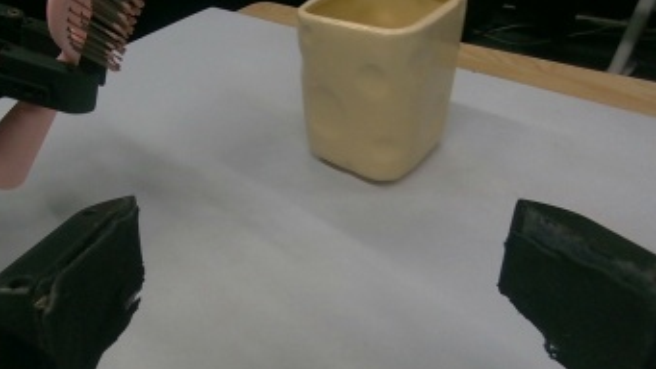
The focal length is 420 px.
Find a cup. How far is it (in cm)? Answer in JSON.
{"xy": [376, 73], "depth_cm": 23.3}
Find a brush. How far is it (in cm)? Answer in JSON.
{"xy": [89, 24], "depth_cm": 17.7}
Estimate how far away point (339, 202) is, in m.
0.284
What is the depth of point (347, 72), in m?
0.244
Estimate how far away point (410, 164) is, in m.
0.282
